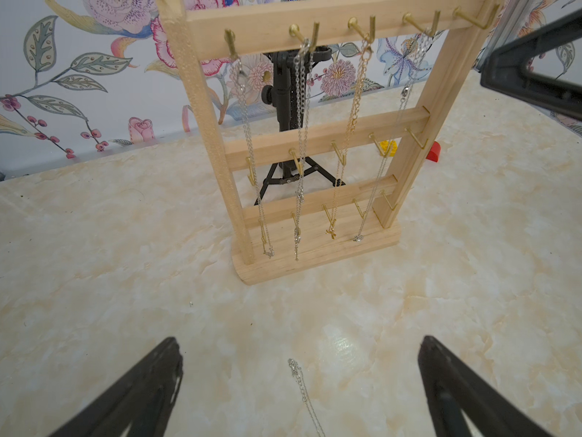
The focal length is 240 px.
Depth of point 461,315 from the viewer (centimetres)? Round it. 30 cm, roughly.
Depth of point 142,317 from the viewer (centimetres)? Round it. Around 32 cm.
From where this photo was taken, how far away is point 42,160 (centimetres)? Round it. The depth is 49 cm.
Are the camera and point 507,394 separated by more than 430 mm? no
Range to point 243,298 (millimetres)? It's about 325 mm away.
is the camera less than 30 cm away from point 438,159 no
